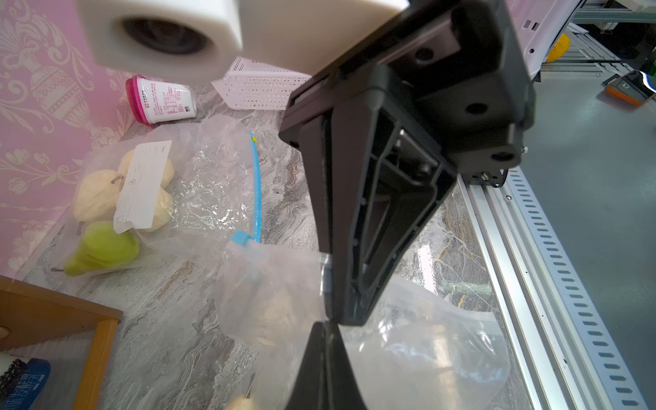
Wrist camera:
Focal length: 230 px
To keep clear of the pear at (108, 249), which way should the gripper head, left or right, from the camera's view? right
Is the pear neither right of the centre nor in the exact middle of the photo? yes
